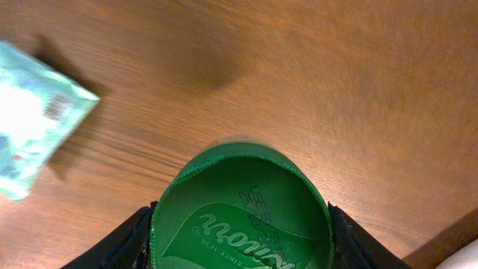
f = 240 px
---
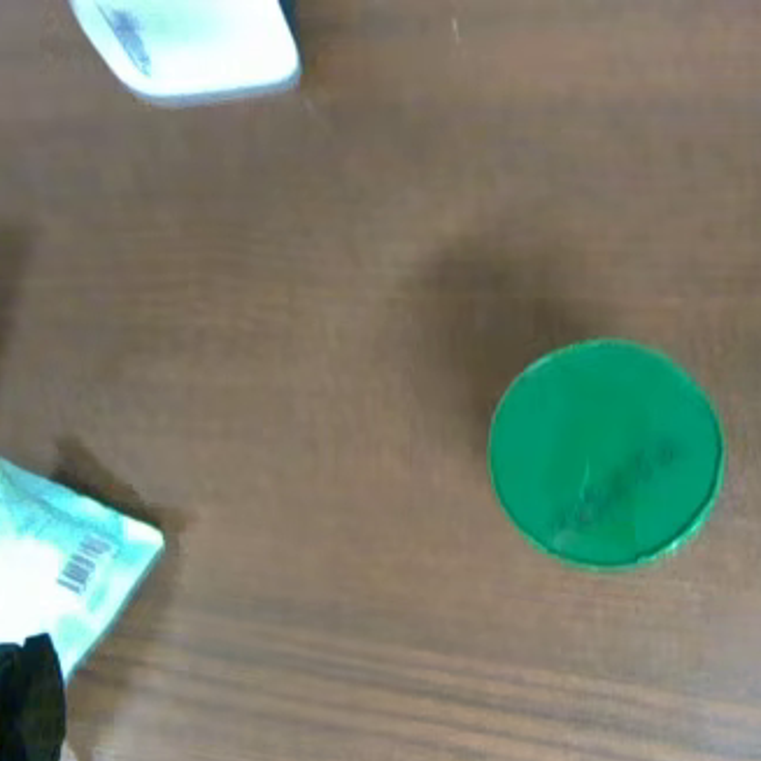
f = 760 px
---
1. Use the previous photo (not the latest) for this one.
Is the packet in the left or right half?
Left
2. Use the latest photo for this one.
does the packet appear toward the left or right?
Left
